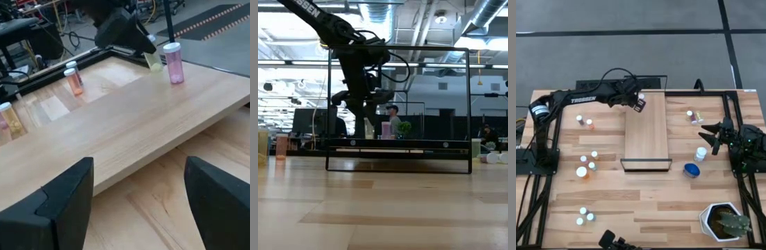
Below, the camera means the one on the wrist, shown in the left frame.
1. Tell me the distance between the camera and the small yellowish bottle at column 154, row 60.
442 millimeters
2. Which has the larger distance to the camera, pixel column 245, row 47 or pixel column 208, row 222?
Pixel column 245, row 47
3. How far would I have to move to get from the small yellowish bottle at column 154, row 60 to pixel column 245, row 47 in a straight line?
2698 millimeters
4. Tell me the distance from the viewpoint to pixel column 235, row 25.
3438 millimeters
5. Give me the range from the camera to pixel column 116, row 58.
763 millimeters
